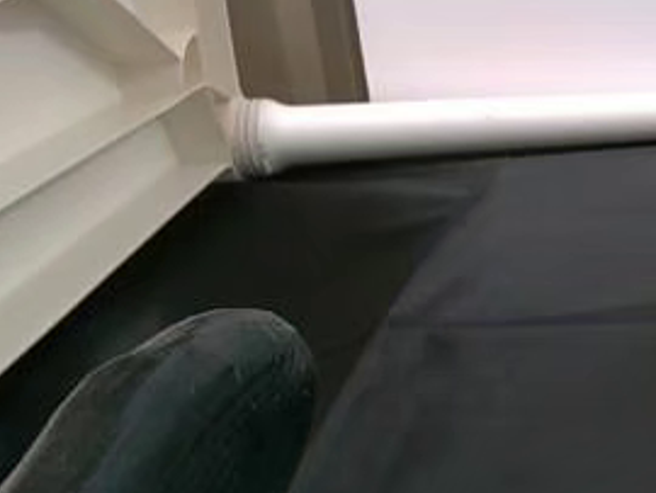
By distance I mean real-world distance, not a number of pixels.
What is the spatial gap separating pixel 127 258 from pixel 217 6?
18.2cm

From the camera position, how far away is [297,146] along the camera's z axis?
626 mm

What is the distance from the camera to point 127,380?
83 mm

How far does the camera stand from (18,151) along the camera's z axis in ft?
1.25

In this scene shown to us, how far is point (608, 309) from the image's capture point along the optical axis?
0.41 meters

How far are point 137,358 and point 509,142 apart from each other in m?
0.52

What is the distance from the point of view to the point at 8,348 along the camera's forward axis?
0.37 metres

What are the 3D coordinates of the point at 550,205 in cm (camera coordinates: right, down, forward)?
(12.5, -2.3, 54.2)

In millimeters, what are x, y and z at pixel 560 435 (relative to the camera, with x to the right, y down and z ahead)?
(74, 60, 307)

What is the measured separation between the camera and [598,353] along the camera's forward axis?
36.9 centimetres

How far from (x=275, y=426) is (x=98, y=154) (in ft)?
1.20

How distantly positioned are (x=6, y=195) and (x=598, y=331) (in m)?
0.23

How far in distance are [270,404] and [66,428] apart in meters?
0.02

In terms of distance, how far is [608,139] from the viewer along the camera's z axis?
0.57 meters

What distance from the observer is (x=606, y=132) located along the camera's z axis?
1.854 ft

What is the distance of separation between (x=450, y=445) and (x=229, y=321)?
8.93 inches

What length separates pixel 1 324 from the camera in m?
0.37

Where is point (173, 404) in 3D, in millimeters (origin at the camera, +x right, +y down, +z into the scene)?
(-12, 12, 79)
